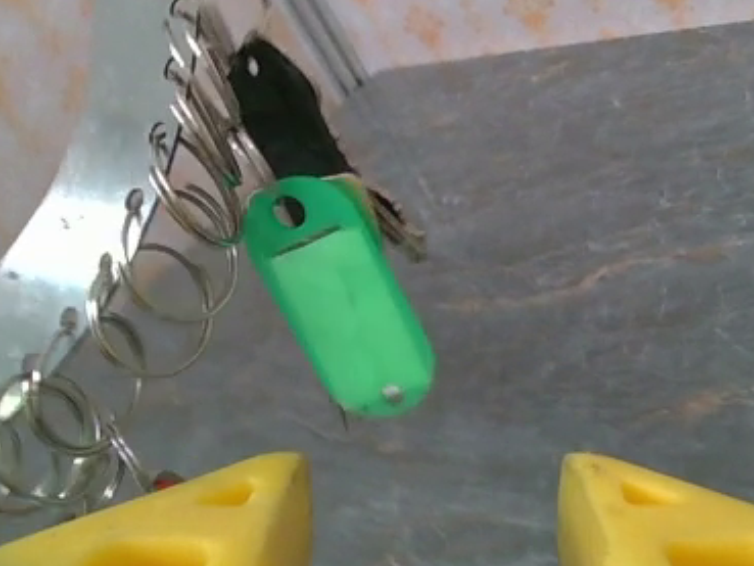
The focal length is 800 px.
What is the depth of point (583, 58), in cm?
67.8
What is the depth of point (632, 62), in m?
0.633
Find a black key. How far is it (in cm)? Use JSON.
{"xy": [278, 113], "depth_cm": 13.7}
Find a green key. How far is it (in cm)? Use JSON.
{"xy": [348, 303], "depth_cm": 14.1}
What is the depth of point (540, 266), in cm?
47.4
